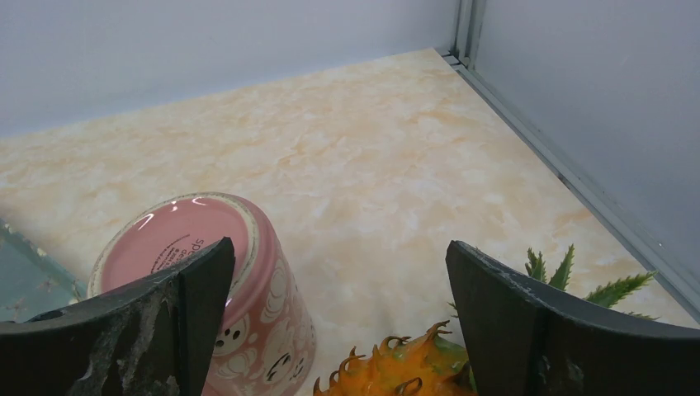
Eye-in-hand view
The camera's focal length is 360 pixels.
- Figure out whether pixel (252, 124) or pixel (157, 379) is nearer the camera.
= pixel (157, 379)
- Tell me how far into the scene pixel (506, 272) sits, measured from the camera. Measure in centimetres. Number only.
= 10.6
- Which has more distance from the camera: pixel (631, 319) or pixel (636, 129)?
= pixel (636, 129)
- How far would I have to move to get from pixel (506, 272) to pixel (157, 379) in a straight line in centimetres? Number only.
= 9.9
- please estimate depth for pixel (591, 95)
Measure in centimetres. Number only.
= 33.7
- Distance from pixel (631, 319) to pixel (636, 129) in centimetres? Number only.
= 30.8
